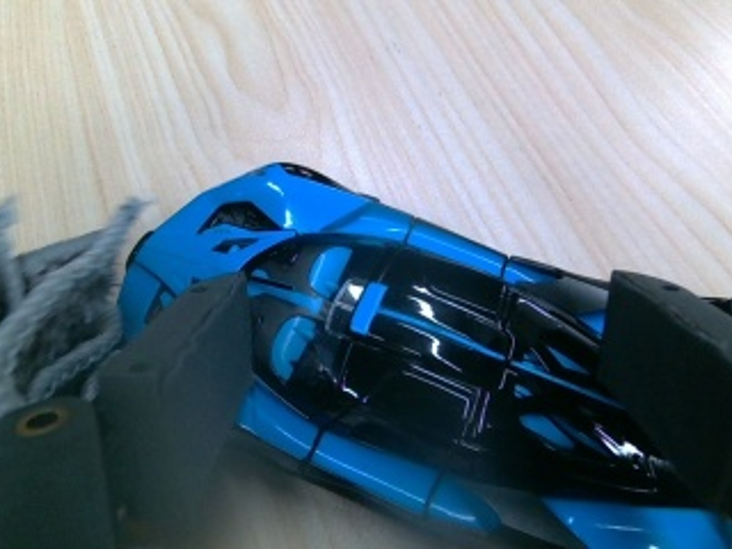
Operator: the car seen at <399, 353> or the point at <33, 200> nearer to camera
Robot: car seen at <399, 353>
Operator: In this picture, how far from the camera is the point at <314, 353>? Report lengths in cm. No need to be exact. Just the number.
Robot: 9
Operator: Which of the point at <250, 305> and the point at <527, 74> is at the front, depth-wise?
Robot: point at <250, 305>
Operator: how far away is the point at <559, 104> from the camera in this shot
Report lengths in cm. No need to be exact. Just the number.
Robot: 18
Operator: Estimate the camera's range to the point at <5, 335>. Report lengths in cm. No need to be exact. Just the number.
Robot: 11
